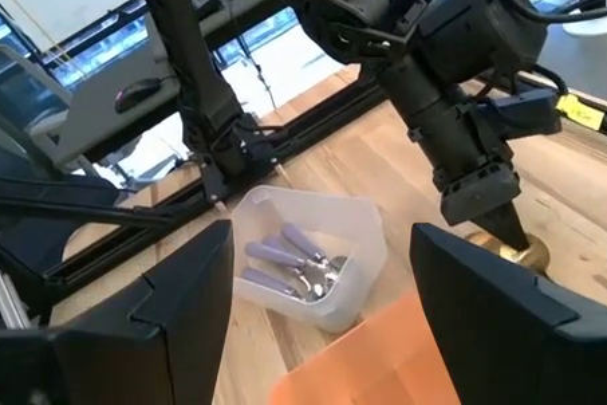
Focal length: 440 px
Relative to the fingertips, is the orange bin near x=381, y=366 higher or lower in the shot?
Lower.
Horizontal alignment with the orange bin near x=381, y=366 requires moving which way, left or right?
Right.
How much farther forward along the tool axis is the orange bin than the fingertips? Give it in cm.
19.0 cm.
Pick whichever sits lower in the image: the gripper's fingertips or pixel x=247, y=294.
Pixel x=247, y=294.
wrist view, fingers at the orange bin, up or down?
Down.
